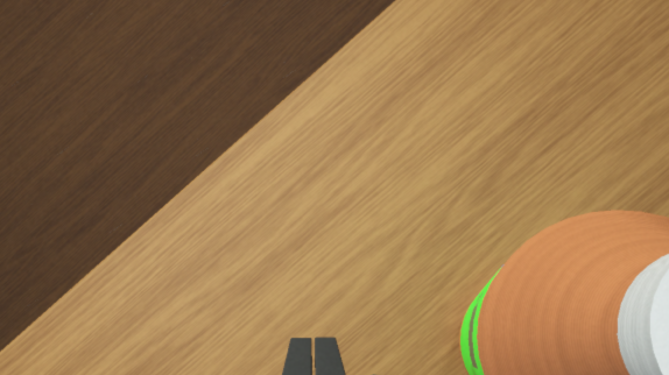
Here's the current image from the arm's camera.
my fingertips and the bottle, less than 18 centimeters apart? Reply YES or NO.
YES.
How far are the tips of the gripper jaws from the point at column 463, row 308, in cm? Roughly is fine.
About 12 centimeters.
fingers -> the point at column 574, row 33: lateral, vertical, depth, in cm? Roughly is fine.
Right by 14 centimeters; up by 9 centimeters; forward by 16 centimeters.
